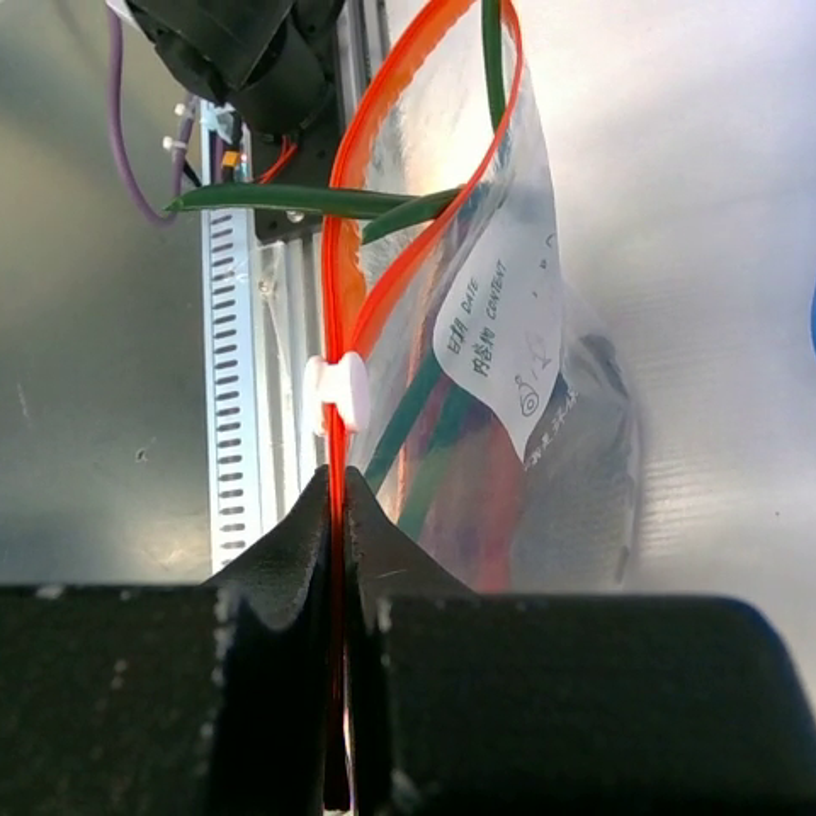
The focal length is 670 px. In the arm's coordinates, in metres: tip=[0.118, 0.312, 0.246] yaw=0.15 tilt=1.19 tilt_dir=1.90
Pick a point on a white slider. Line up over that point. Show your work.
White slider: at (337, 388)
Going straight down, the gripper lands at: (520, 544)
Offset right in the image ≈ 0.012 m (measured parallel to the ground, though from here the point appears left of the landing spot)
Offset up in the image ≈ 0.015 m
Image right, in the arm's axes = (cos(yaw), sin(yaw)) = (cos(0.15), sin(0.15)) = (0.989, 0.149)
Image up, in the arm's axes = (-sin(yaw), cos(yaw)) = (-0.149, 0.989)
Move = offset right * image right + offset up * image up = 0.012 * (0.989, 0.149) + 0.015 * (-0.149, 0.989) = (0.010, 0.017) m
Goal = tip + move = (0.118, 0.312) + (0.010, 0.017) = (0.128, 0.329) m
Distance to move = sqrt(0.010^2 + 0.017^2) = 0.01972 m
Lined up already (within 0.02 m)? 0.01972 < 0.02, so yes
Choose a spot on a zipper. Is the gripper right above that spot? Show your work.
Zipper: at (335, 322)
Going straight down, the gripper lands at: (520, 544)
Offset right in the image ≈ 0.009 m (measured parallel to the ground, though from here the point appears left of the landing spot)
Offset up in the image ≈ 0.032 m
Image right, in the arm's axes = (cos(yaw), sin(yaw)) = (cos(0.15), sin(0.15)) = (0.989, 0.149)
Image up, in the arm's axes = (-sin(yaw), cos(yaw)) = (-0.149, 0.989)
Move = offset right * image right + offset up * image up = 0.009 * (0.989, 0.149) + 0.032 * (-0.149, 0.989) = (0.004, 0.033) m
Goal = tip + move = (0.118, 0.312) + (0.004, 0.033) = (0.122, 0.345) m
Distance to move = sqrt(0.004^2 + 0.033^2) = 0.033 m
Lined up (within 0.02 m)? 0.033 >= 0.02, so no
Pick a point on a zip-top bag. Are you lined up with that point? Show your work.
Zip-top bag: at (534, 340)
Going straight down, the gripper lands at: (520, 544)
Offset right in the image ≈ 0.037 m
Offset up in the image ≈ 0.055 m
Image right, in the arm's axes = (cos(yaw), sin(yaw)) = (cos(0.15), sin(0.15)) = (0.989, 0.149)
Image up, in the arm's axes = (-sin(yaw), cos(yaw)) = (-0.149, 0.989)
Move = offset right * image right + offset up * image up = 0.037 * (0.989, 0.149) + 0.055 * (-0.149, 0.989) = (0.028, 0.060) m
Goal = tip + move = (0.118, 0.312) + (0.028, 0.060) = (0.146, 0.372) m
Distance to move = sqrt(0.028^2 + 0.060^2) = 0.066 m
Lined up (within 0.02 m)? 0.066 >= 0.02, so no
